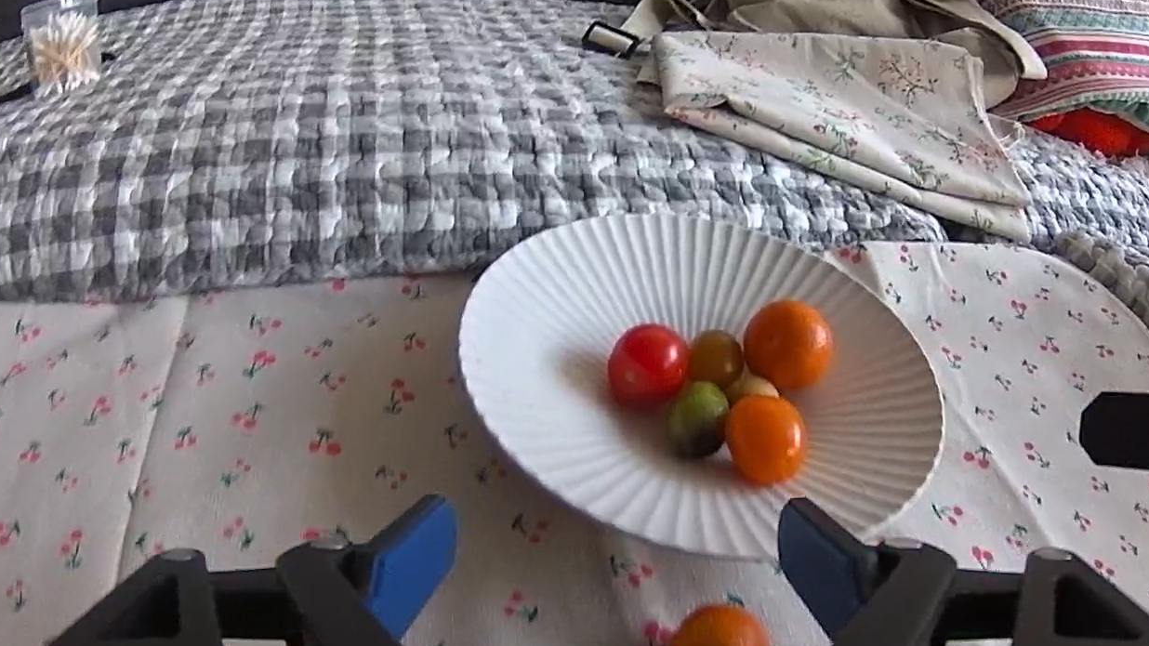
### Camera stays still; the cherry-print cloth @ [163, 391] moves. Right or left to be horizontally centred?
right

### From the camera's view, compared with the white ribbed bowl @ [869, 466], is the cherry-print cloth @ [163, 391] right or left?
left

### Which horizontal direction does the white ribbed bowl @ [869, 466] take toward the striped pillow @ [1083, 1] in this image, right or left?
right

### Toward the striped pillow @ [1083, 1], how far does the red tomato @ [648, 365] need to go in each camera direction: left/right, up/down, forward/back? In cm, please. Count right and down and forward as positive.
[50.0, -38.7, 26.7]

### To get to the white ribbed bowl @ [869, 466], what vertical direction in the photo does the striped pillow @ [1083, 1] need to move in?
down

